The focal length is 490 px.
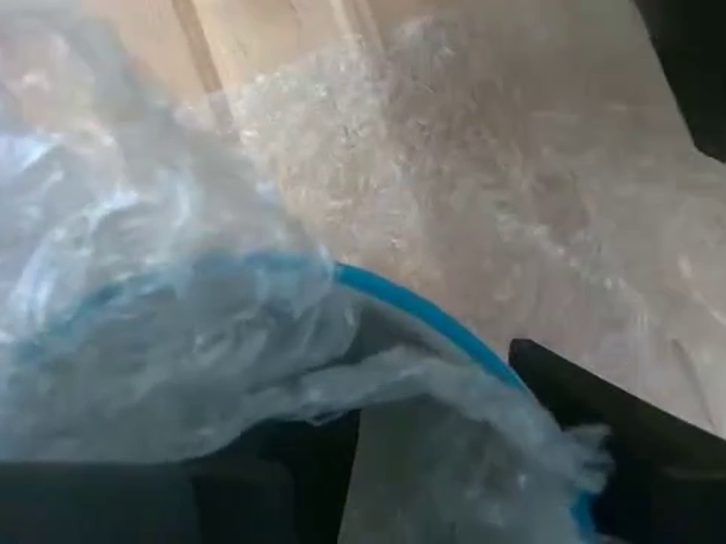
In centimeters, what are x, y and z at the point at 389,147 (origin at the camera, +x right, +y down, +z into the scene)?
(1.0, -4.4, 17.4)

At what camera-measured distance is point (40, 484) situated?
0.035m

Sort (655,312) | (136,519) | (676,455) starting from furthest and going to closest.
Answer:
1. (655,312)
2. (676,455)
3. (136,519)

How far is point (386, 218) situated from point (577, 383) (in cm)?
10.4

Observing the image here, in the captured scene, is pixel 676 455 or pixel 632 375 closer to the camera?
pixel 676 455

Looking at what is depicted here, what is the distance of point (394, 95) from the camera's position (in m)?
0.174

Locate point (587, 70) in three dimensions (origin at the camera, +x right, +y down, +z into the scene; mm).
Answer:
(79, -71, 169)

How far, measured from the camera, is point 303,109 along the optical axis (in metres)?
0.176

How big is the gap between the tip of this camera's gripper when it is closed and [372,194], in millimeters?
81

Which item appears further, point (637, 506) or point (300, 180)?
point (300, 180)

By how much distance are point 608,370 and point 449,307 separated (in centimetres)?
6.0

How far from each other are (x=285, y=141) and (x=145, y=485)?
155mm

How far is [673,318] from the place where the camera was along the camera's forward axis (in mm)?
165

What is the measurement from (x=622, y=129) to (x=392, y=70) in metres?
0.084

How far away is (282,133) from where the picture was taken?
0.579 ft

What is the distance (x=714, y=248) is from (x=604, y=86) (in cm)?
6.9

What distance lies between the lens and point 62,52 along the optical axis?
168 millimetres

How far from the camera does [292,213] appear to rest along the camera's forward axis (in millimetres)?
176

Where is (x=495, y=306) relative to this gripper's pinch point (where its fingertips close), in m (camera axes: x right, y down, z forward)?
(0.031, -0.007, 0.062)

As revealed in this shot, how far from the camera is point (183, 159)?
0.170m

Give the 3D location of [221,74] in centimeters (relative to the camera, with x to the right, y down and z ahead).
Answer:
(-5.1, -7.1, 17.9)

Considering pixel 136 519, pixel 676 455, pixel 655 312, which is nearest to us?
pixel 136 519

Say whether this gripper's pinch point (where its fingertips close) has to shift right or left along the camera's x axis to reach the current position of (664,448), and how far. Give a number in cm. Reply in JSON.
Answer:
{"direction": "right", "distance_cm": 2.2}

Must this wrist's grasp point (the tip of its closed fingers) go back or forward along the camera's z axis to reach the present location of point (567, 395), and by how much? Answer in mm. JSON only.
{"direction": "back", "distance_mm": 32}

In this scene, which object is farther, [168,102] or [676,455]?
[168,102]

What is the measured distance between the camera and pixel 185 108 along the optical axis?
0.573 feet

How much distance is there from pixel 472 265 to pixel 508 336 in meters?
0.028
